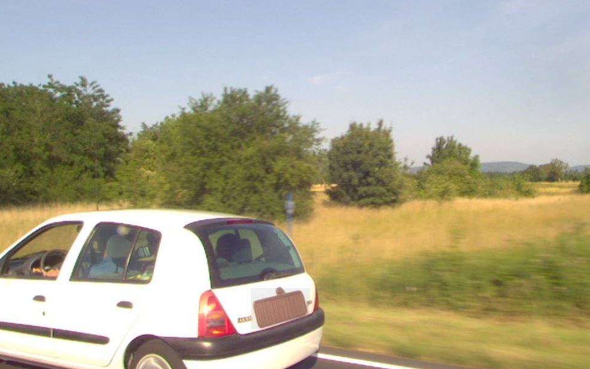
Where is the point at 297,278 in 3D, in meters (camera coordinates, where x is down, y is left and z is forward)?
(0.54, -0.02, 3.58)

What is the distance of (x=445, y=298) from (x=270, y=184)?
1885 centimetres

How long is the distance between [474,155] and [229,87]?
40.5 m

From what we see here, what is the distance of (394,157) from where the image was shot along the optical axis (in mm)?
44642

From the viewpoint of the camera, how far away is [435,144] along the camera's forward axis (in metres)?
70.7

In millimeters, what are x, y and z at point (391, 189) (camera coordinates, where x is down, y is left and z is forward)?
(344, -6531, 40142)

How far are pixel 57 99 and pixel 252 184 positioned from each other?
1386 inches

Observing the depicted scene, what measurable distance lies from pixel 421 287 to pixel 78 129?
53.2 meters

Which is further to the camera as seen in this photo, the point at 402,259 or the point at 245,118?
the point at 245,118

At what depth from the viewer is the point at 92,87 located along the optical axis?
5894cm

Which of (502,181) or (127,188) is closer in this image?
(127,188)

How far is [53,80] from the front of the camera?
5722 cm

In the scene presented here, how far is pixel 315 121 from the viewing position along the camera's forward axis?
101 ft

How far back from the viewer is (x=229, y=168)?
29.0 m

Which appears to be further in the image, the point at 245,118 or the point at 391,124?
the point at 391,124

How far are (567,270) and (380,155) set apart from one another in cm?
3046

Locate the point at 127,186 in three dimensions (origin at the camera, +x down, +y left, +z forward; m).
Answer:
(0.05, 4.86, 17.49)

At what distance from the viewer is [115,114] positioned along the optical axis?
5983cm

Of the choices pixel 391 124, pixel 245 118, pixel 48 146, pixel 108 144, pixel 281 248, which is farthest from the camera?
pixel 108 144

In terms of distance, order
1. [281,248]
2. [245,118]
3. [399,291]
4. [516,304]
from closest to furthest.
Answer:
[281,248] < [516,304] < [399,291] < [245,118]

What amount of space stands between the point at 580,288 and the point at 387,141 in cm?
3190

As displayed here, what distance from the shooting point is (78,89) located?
60.5m

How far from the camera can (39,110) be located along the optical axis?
53471 mm
